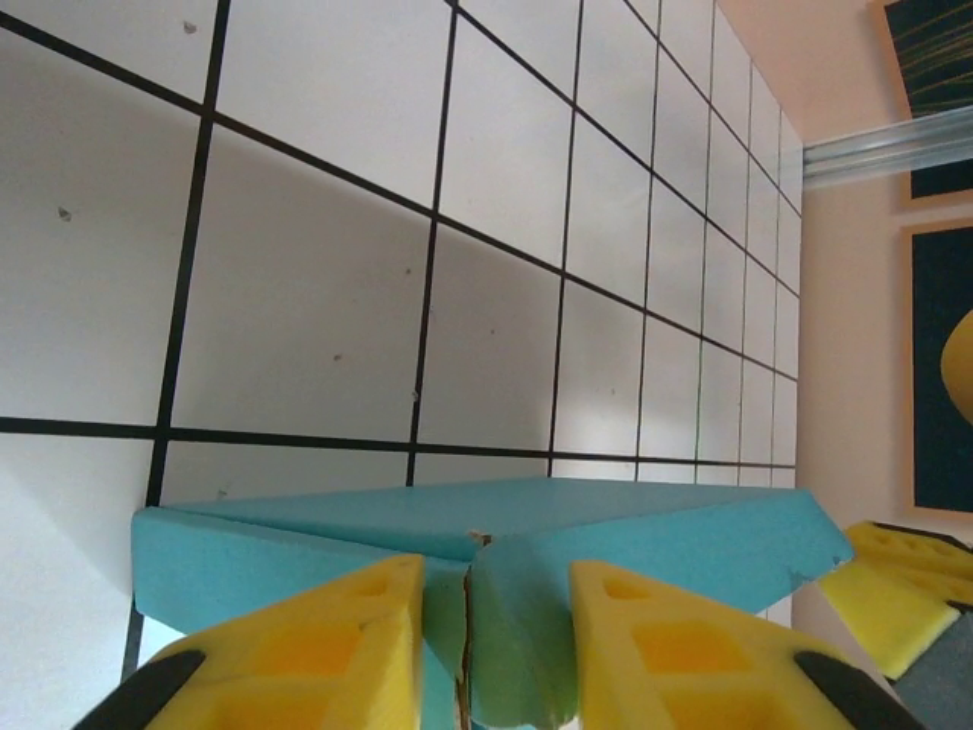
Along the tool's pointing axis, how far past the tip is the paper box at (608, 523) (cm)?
Around 2.3 cm to go.
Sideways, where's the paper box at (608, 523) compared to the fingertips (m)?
My estimate is 0.023 m to the right.
